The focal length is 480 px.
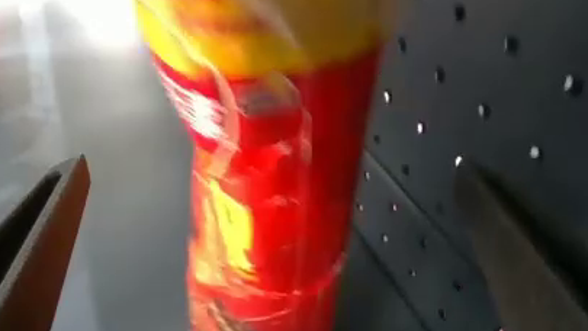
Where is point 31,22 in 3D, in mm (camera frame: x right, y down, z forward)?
(-269, -147, 464)

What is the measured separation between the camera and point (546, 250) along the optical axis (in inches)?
3.73

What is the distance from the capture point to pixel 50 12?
482 mm

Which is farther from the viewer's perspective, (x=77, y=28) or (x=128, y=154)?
(x=77, y=28)

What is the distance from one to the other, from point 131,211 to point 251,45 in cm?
22.8

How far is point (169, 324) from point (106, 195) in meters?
0.11

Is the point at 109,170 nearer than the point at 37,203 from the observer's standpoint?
No

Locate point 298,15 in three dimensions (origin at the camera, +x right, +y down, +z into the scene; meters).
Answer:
(0.001, -0.028, 0.089)

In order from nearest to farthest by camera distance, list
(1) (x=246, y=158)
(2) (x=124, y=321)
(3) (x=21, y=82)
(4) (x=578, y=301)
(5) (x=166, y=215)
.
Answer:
(4) (x=578, y=301), (1) (x=246, y=158), (2) (x=124, y=321), (5) (x=166, y=215), (3) (x=21, y=82)

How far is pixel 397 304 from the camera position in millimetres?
262

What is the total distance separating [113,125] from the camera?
0.35m

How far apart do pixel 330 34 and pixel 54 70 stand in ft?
1.25

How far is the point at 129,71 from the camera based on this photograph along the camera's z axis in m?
0.40

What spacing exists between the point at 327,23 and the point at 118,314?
0.681 ft

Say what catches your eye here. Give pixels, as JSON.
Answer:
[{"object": "small can", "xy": [264, 217]}]

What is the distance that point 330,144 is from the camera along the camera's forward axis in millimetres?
113

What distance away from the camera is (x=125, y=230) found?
282mm

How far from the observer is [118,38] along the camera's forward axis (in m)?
0.44
